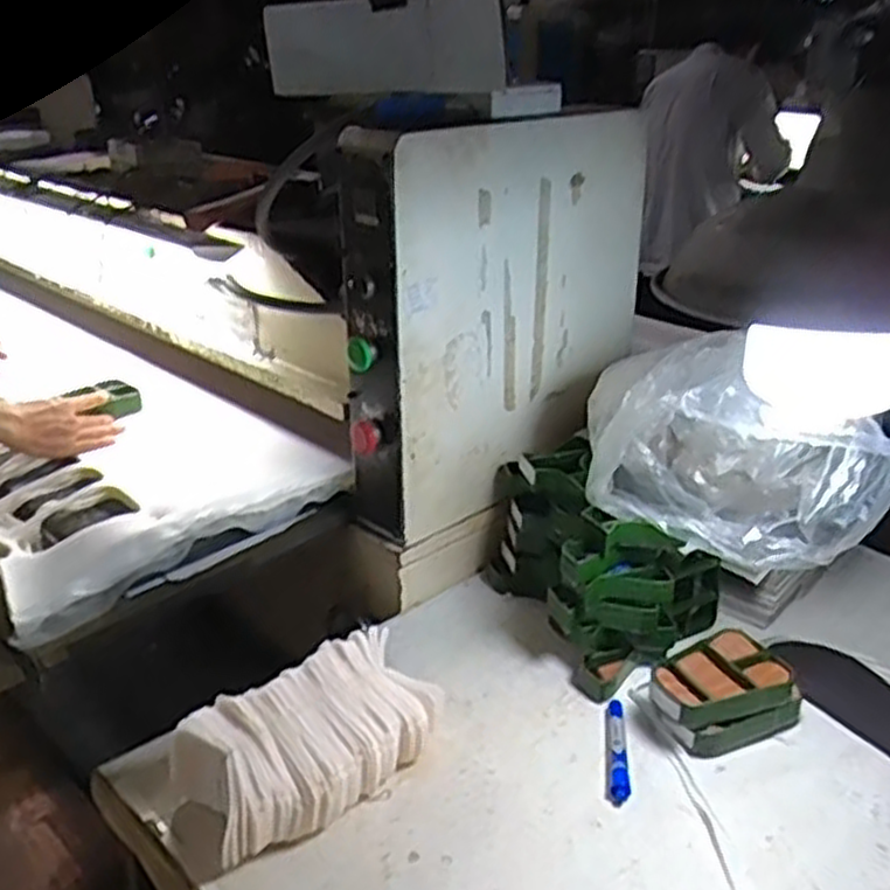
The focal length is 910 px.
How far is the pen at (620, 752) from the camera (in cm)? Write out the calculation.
Edges: (616, 699), (618, 806)
Real span across the view ≈ 11.3 cm
Span in pixels = √((618 − 616)² + (806 − 699)²) = 107 px
Distance = focal length × real span ÷ span in pixels = 910 × 11.3 ÷ 107 = 96.1 cm
